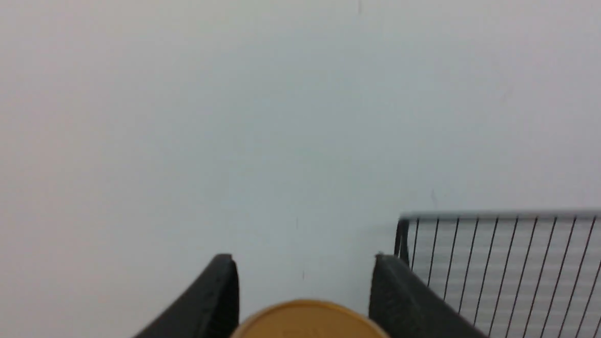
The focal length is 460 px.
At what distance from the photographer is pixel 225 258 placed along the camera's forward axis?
4.38 inches

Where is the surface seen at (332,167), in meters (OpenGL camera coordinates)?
(0.023, 0.001, -0.323)

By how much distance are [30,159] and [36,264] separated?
95 mm

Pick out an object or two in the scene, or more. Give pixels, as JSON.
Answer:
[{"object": "gold cap", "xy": [308, 326]}]

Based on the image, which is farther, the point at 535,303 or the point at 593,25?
the point at 535,303

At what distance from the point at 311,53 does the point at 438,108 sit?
0.091m

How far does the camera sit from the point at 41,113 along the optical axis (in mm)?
304

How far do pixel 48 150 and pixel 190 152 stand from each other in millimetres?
97

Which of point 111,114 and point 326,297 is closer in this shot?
point 111,114

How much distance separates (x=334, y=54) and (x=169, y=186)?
14.8 centimetres

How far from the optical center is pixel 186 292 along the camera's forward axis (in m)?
0.095

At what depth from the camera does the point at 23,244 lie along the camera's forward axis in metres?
0.355

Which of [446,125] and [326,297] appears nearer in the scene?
[446,125]

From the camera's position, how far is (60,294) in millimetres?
377

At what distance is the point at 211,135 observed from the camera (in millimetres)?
312

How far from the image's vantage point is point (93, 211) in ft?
1.115

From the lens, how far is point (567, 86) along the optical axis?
297 millimetres

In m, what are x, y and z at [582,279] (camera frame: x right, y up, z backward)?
(0.227, -0.089, -0.375)
